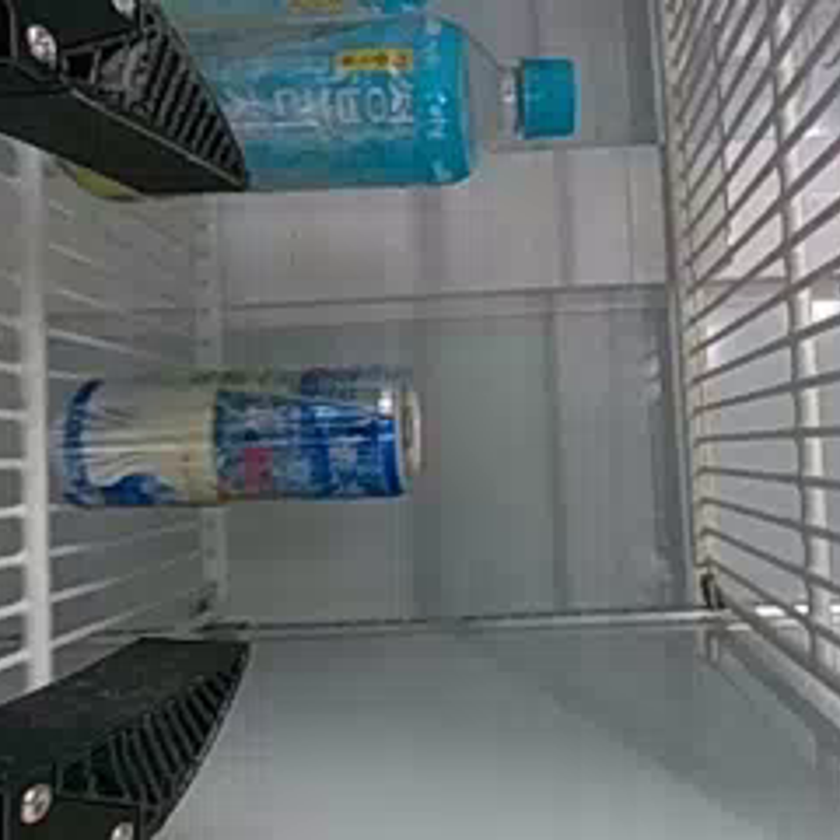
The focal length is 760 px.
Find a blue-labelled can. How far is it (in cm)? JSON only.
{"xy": [208, 439], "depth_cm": 27.8}
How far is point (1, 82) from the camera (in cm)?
11.4
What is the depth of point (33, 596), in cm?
26.6
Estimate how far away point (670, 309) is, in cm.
45.5
